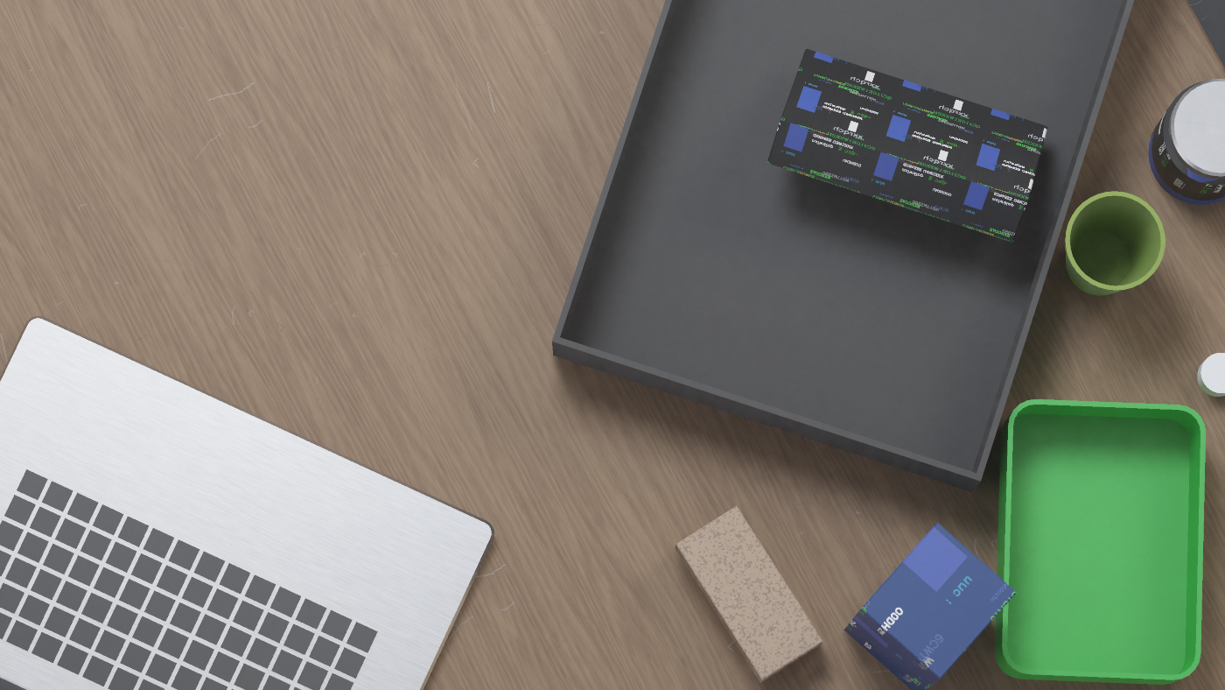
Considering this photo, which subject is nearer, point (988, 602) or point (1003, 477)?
point (988, 602)

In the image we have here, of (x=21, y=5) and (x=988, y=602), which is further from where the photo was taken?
(x=21, y=5)

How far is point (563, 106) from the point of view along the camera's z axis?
122.03 inches

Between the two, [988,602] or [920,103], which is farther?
[920,103]

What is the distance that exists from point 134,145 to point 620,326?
0.357m

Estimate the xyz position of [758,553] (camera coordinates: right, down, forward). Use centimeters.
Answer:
(9.8, 14.0, 302.4)

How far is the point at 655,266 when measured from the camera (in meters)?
3.082

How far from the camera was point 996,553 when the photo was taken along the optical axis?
306.0 cm

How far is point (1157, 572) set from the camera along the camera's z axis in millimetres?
3056

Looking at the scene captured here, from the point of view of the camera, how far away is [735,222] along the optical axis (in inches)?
121.50

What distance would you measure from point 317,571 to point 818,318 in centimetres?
38.2

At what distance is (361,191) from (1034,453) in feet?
1.620

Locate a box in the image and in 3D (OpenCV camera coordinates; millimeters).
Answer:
(908, 145), at (198, -133, 3014)

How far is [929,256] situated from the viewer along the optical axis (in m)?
3.083

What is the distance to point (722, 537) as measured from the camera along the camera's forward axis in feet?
9.925

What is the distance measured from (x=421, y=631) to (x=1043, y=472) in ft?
1.431

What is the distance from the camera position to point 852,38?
3.103 m

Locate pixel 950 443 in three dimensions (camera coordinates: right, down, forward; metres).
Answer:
(0.230, 0.067, 3.067)
